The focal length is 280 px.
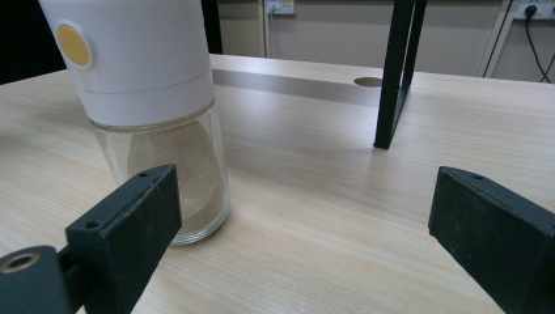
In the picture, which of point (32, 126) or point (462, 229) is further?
point (32, 126)

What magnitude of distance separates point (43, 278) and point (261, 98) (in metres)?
0.364

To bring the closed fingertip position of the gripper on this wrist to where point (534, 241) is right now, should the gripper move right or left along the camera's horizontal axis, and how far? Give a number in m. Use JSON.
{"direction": "right", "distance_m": 0.047}

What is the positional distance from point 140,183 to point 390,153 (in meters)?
0.237

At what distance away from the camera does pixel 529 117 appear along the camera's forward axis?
336mm

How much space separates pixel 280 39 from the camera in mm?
1603

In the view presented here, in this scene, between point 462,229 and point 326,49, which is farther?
point 326,49

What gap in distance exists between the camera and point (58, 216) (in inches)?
7.82

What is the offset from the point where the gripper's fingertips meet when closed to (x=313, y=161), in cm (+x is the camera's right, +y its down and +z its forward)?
(2.4, -0.5, 14.4)

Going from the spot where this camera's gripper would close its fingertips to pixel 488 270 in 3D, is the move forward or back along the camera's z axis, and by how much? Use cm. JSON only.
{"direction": "back", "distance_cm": 3.9}

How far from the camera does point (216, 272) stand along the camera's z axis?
0.158 m

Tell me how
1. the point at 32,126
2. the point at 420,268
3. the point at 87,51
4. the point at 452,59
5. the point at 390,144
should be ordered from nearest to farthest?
the point at 87,51 < the point at 420,268 < the point at 390,144 < the point at 32,126 < the point at 452,59

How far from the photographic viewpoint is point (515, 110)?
351 mm

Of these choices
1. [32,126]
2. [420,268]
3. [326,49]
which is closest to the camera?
[420,268]

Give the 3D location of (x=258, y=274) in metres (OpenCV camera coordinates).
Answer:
(-0.010, 0.064, 0.157)

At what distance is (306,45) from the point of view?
5.051 feet

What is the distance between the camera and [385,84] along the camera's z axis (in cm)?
23.3

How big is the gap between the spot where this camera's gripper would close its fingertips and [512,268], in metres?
0.068

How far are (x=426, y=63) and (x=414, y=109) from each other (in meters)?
1.133

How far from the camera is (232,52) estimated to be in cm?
176.6

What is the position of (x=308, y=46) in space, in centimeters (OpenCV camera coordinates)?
(17.2, -60.7, 154.3)

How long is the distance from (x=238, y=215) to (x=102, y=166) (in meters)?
0.145

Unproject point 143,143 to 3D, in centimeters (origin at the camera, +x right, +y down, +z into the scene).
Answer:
(-6.3, -0.7, 13.5)

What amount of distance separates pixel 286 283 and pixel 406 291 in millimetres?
63

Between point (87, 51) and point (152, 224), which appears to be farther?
point (87, 51)

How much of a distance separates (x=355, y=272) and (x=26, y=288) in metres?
0.145

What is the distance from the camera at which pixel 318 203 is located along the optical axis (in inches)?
8.14
